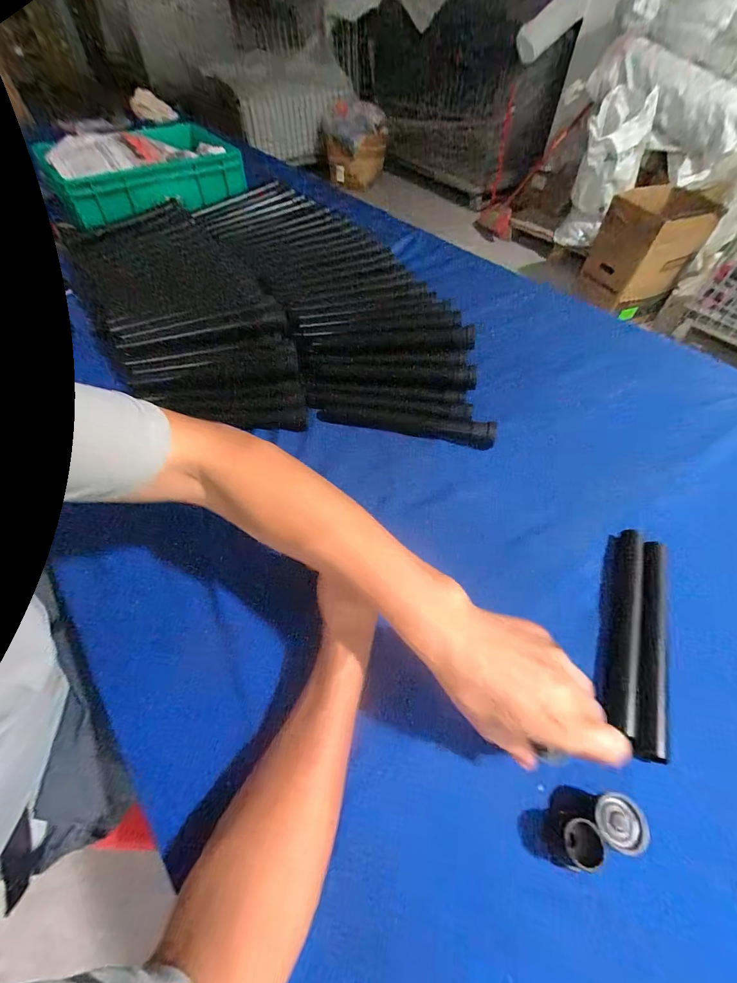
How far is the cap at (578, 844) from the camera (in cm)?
29.3
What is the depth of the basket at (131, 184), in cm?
88.8
